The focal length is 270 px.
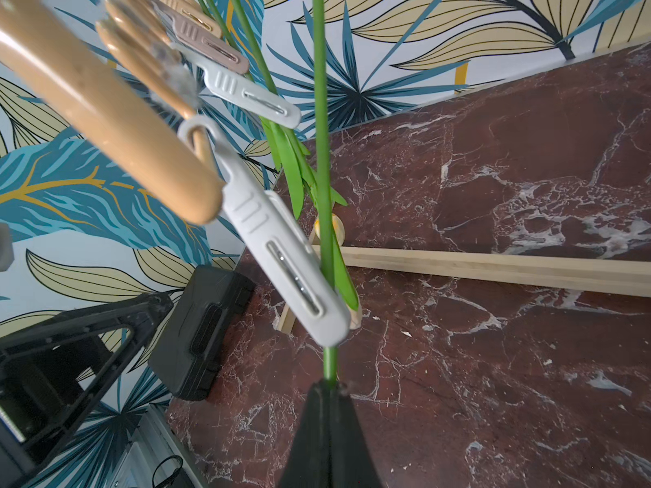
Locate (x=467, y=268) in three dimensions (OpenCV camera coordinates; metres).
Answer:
(0.164, 0.026, 0.319)

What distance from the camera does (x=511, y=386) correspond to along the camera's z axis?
275 millimetres

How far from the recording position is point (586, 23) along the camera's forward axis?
0.379 meters

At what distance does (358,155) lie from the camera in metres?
0.597

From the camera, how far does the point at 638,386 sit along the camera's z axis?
22.7 centimetres

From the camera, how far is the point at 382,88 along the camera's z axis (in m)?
0.583

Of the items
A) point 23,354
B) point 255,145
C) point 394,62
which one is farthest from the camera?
point 255,145

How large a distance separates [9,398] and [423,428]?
33.2 centimetres

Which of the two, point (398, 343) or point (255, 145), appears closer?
point (398, 343)

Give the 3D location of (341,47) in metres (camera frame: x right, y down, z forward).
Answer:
(0.032, -0.363, 0.540)

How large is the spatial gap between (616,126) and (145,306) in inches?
19.97

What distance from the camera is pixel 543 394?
25.8 cm

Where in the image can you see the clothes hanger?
(89, 110)

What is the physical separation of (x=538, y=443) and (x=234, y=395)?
439 millimetres

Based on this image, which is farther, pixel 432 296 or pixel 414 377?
pixel 432 296

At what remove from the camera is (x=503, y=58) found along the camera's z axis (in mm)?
451

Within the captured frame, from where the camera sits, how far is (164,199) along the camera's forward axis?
0.205 feet

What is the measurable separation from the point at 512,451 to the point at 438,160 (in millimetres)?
370
